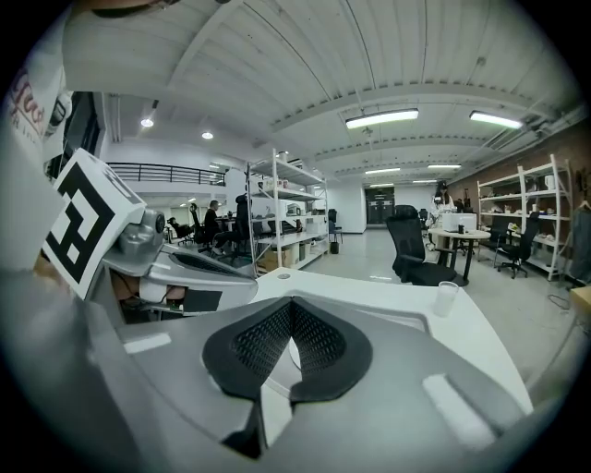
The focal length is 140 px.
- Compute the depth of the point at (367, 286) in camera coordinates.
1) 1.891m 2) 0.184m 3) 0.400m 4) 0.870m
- 3)
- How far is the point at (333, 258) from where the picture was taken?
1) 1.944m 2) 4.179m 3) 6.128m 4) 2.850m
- 4)
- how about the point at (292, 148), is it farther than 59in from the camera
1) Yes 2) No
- 1)
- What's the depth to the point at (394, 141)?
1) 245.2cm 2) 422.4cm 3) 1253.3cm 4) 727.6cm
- 1)
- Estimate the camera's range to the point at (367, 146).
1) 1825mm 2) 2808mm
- 2)
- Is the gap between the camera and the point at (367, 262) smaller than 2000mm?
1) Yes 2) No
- 2)
